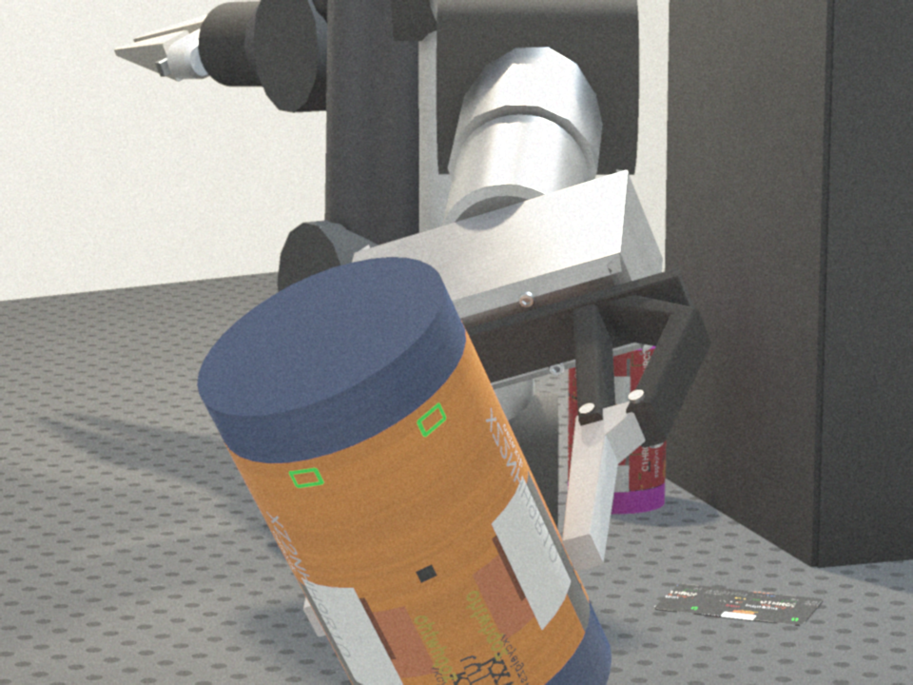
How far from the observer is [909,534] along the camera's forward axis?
1.462 m

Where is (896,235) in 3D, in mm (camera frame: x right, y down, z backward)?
(260, -63, -1423)

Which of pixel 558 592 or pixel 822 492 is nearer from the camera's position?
pixel 558 592

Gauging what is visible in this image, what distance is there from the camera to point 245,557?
147.2 centimetres

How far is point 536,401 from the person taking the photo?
43.82 inches

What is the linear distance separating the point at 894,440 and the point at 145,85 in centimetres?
262.9

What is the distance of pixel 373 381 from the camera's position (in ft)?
1.930

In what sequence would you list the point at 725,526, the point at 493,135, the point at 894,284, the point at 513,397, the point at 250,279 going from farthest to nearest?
1. the point at 250,279
2. the point at 725,526
3. the point at 894,284
4. the point at 513,397
5. the point at 493,135

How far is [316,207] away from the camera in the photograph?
413.0 cm

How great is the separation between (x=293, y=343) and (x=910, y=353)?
879mm

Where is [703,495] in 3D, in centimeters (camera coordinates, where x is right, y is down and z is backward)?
(16.4, 10.1, -160.3)

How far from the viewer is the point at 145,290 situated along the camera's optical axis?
2.437 metres

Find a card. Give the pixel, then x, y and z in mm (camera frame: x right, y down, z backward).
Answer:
(739, 604), at (161, 149, -1371)

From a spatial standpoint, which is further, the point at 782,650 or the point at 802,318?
the point at 802,318

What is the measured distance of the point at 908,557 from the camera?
146.4cm

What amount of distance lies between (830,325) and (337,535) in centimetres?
85.2

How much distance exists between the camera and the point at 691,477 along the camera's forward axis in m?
1.620

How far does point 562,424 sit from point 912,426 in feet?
1.407
